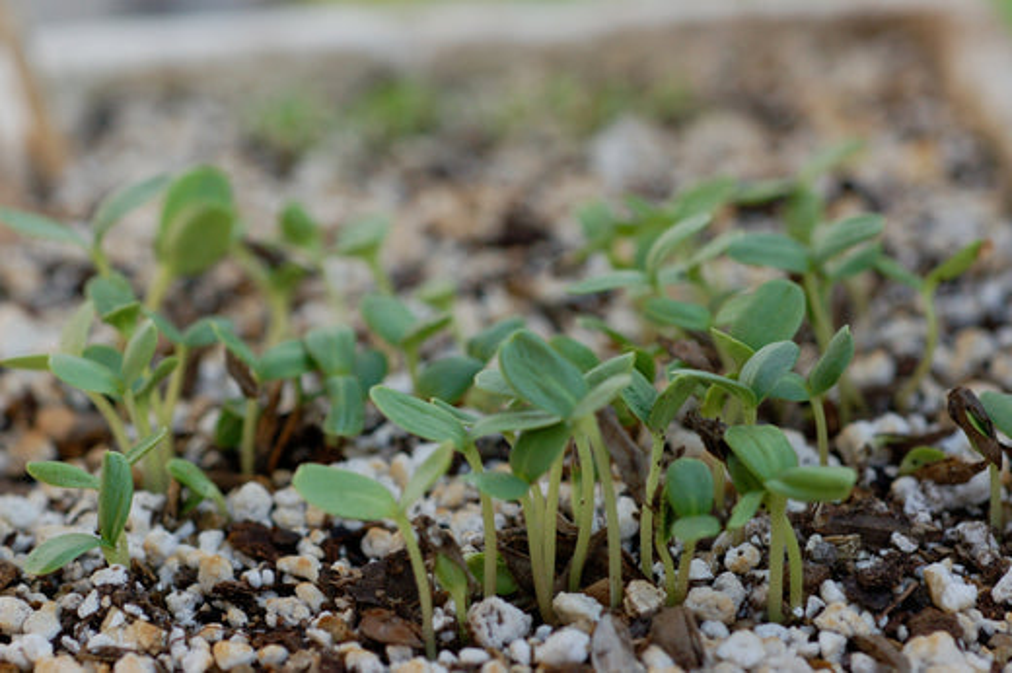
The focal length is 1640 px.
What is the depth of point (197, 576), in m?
0.332
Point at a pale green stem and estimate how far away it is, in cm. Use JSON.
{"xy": [610, 514], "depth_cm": 30.6}
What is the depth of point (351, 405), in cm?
34.7
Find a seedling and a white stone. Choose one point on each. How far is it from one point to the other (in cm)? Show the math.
Seedling: at (380, 506), depth ≈ 28.8 cm
White stone: at (497, 623), depth ≈ 30.4 cm
Offset in the image plane ≈ 3.1 cm
Depth offset = 30.4 - 28.8 = 1.6 cm
Distance = √(offset in the image plane² + depth offset²) = √(3.1² + 1.6²) = 3.5 cm
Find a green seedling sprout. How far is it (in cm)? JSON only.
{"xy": [547, 448], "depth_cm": 28.7}
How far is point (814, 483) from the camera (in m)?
0.278
